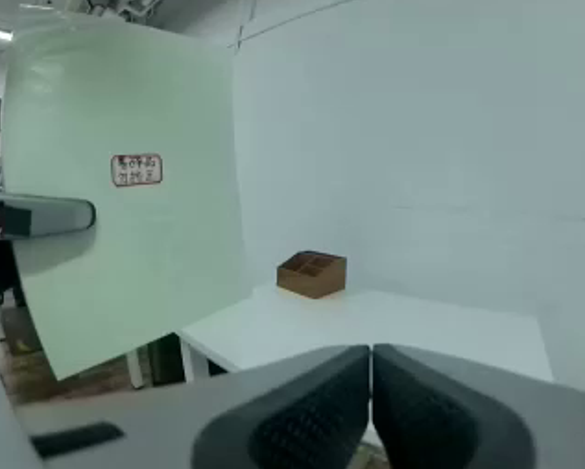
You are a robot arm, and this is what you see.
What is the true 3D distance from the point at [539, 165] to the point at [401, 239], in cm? 61.2 cm
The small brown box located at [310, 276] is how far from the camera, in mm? 974 mm
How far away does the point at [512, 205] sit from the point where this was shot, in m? 0.780 m
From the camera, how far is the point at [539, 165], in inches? 27.5 in
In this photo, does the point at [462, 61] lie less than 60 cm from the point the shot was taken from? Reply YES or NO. NO
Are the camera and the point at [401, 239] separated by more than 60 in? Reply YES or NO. NO
